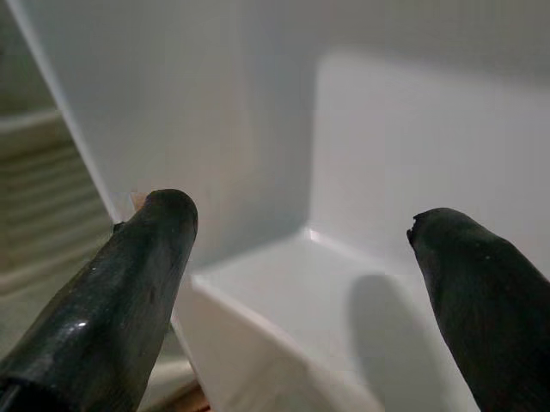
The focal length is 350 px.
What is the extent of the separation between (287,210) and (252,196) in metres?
0.022

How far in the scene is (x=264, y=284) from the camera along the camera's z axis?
181mm

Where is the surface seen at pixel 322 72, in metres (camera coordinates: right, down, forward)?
(0.020, -0.054, 0.142)

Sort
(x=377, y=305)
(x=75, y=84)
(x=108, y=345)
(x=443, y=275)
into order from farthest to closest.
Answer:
(x=377, y=305), (x=75, y=84), (x=443, y=275), (x=108, y=345)

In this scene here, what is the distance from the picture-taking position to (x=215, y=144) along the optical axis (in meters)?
0.171

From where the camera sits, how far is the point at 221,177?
0.181 meters

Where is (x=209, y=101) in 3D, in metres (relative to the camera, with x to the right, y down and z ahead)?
(-0.030, -0.047, 0.160)

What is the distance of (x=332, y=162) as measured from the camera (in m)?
0.162

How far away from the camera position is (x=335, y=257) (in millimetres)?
187

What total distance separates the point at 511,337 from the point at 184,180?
5.67 inches

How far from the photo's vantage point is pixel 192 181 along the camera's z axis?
17.3cm

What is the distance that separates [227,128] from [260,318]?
9.4 cm

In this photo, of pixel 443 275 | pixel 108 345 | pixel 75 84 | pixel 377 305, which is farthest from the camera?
pixel 377 305

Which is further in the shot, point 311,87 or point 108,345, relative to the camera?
point 311,87

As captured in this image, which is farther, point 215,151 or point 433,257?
point 215,151

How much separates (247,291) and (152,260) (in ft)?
0.379

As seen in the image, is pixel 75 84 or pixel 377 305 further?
pixel 377 305

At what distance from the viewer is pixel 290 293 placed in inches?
6.93

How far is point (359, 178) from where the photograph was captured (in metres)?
0.157

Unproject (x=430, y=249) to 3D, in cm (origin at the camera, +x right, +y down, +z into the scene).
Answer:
(4.0, 1.2, 8.8)

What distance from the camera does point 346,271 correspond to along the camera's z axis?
0.180 meters

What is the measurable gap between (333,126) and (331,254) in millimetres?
72
